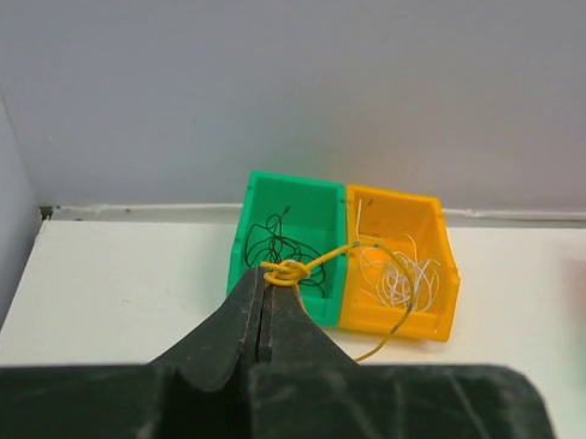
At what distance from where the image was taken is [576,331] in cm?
56.4

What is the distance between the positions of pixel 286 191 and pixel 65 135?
10.90 inches

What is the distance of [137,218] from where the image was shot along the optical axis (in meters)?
0.632

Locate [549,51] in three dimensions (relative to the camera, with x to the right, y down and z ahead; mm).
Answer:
(303, -199, 560)

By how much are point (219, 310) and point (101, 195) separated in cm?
58.0

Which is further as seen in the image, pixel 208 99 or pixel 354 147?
pixel 354 147

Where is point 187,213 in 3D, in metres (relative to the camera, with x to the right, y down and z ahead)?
(-0.146, -0.008, 0.648)

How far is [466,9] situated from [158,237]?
1.459 ft

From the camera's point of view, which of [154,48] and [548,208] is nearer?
[154,48]

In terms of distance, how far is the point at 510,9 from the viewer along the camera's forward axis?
1.708ft

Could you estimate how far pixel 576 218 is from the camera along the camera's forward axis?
0.747 metres

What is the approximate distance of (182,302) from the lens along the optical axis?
0.522 m

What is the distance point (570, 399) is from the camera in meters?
0.492

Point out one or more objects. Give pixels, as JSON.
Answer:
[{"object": "knotted yellow cable", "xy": [285, 273]}]

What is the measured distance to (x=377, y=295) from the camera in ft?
1.796

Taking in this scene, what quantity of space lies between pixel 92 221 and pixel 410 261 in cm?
39.9

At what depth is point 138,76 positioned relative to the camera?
1.726 feet

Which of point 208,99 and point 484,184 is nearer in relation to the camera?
point 208,99
